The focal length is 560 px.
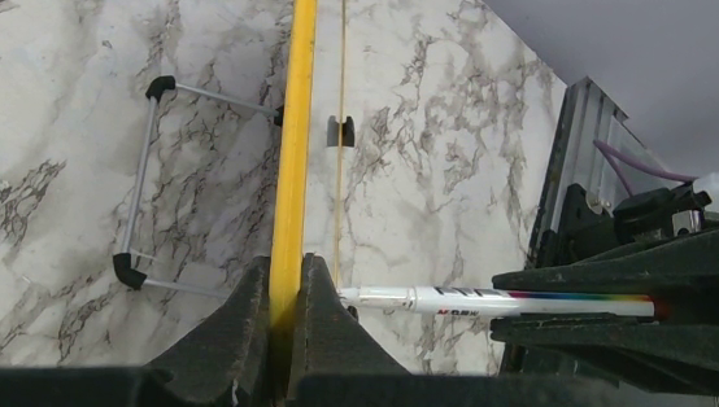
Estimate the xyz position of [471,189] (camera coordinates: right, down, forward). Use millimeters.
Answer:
(112, -14, 578)

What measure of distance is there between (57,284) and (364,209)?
24.8cm

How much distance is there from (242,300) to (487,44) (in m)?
0.667

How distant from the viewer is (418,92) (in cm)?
58.8

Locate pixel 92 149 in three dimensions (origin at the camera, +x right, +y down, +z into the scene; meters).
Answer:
(-0.175, -0.035, 0.355)

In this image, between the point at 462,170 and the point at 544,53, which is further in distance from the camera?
the point at 544,53

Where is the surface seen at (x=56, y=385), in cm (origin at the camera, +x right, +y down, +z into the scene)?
(-1.8, 1.1, 3.2)

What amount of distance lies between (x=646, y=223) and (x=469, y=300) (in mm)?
405

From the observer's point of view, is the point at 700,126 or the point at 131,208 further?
the point at 700,126

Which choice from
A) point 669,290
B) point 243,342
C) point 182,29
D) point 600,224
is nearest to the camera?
point 243,342

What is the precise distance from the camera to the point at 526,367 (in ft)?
1.670

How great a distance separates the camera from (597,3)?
73.9 centimetres

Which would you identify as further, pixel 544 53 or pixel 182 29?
pixel 544 53

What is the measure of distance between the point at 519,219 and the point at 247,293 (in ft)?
1.743

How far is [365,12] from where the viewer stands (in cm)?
58.9

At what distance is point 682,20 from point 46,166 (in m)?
0.737

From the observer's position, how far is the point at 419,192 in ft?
1.738

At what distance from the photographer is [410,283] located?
18.79 inches

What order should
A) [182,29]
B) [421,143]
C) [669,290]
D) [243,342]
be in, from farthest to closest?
1. [421,143]
2. [182,29]
3. [669,290]
4. [243,342]

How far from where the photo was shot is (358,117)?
520 millimetres

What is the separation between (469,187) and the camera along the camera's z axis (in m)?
0.576

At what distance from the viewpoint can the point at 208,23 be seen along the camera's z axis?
1.492 feet

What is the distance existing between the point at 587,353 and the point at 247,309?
0.149 meters
